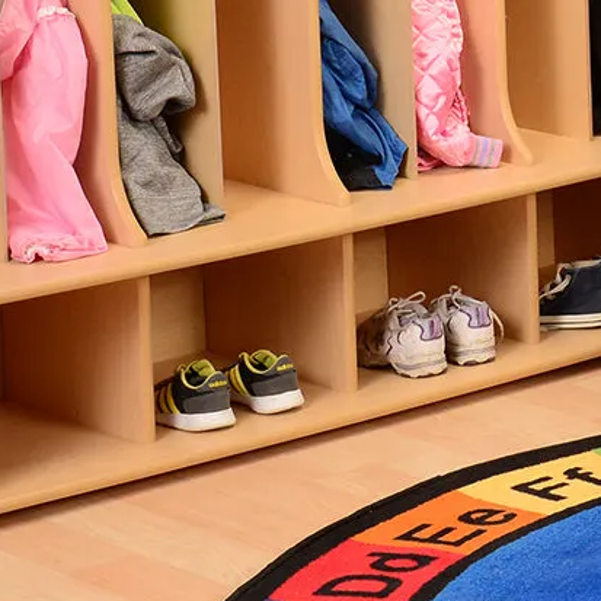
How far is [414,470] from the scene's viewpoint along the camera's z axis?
3164 millimetres

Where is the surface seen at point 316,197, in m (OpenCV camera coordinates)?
(0.02, -0.15, 3.36)

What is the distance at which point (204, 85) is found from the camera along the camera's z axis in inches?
127

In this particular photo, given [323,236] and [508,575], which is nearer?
[508,575]

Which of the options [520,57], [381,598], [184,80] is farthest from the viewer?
[520,57]

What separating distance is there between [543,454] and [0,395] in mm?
857

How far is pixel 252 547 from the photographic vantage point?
115 inches

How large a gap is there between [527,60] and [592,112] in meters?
0.15

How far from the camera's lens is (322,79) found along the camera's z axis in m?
3.36

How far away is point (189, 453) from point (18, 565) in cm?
36

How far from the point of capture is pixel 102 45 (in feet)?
10.2

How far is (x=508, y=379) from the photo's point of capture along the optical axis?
11.4ft

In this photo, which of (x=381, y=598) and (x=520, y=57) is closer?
(x=381, y=598)

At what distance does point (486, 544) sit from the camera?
285cm

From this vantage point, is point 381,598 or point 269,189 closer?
point 381,598

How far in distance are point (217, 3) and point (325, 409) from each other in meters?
0.65

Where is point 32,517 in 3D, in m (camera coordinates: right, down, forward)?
(-0.36, 0.29, 3.07)

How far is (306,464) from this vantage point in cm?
322

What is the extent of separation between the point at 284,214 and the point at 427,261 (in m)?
0.52

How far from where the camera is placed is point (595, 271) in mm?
3638

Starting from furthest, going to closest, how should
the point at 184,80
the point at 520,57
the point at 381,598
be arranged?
the point at 520,57
the point at 184,80
the point at 381,598

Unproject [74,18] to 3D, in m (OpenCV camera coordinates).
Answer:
(-0.31, -0.39, 3.11)

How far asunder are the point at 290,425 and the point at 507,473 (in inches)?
14.0
